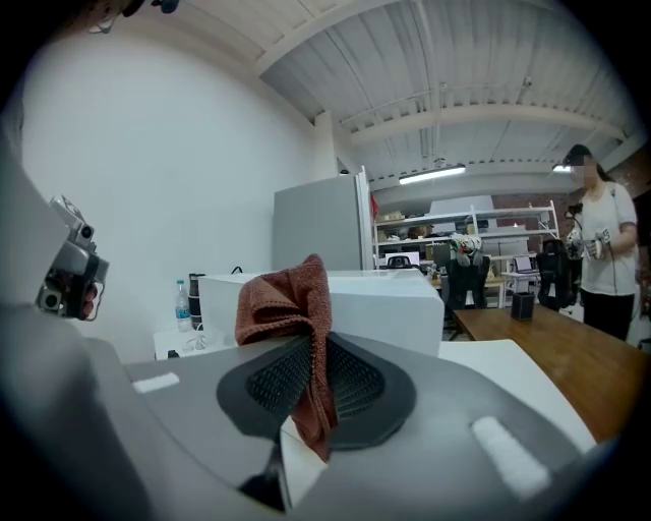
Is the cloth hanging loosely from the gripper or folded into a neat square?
The cloth is hanging loosely, bunched up between the gripper's fingers.
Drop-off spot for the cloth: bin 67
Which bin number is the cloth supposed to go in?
The cloth is supposed to go in bin 67.
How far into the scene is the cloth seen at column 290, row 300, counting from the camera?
0.112 meters
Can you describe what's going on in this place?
A gripper is holding up a textured cloth above a white surface in a large workshop-like room with a high white ceiling. A person in a white T-shirt stands to the right near a wooden table, with shelves and office chairs in the background. Another piece of robotic hardware is visible on the left in front of a plain wall.
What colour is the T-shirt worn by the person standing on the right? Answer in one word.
White
